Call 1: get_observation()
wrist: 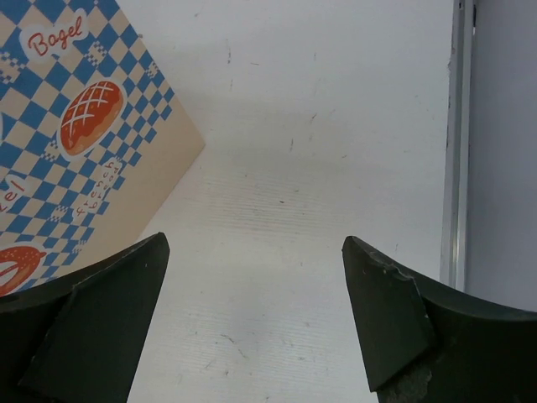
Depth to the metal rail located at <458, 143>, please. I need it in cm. 41.1
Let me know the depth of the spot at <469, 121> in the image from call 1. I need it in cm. 42.1
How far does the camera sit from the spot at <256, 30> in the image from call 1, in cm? 40.6
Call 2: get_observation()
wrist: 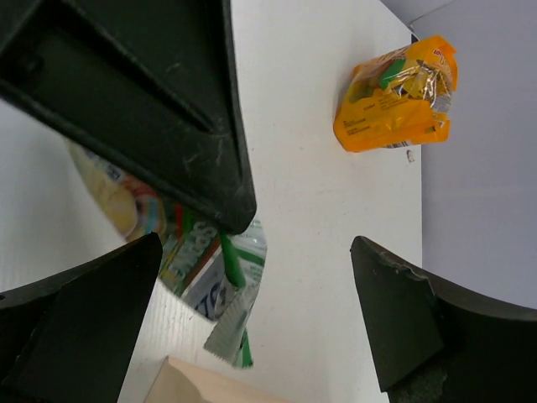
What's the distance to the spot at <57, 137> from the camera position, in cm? 24.3
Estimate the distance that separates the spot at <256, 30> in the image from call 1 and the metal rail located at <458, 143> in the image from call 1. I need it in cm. 28.9
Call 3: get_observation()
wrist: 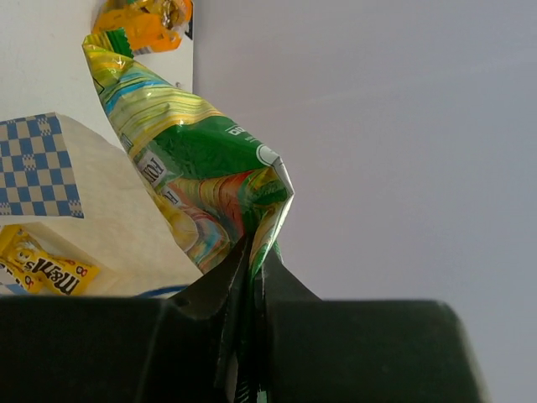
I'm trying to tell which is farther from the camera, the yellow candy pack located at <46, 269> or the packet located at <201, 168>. yellow candy pack
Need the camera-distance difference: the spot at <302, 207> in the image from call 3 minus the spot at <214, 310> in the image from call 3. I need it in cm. 62.1
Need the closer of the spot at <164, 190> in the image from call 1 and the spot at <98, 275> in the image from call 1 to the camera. spot at <98, 275> in the image from call 1
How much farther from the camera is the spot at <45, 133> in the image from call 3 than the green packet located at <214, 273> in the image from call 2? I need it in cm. 9.5
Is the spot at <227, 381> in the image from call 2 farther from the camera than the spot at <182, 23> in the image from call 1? no
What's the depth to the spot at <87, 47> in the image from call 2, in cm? 7.7
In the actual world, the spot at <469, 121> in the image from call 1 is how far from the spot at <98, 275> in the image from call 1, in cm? 46.8
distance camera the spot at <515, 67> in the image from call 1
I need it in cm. 37.4
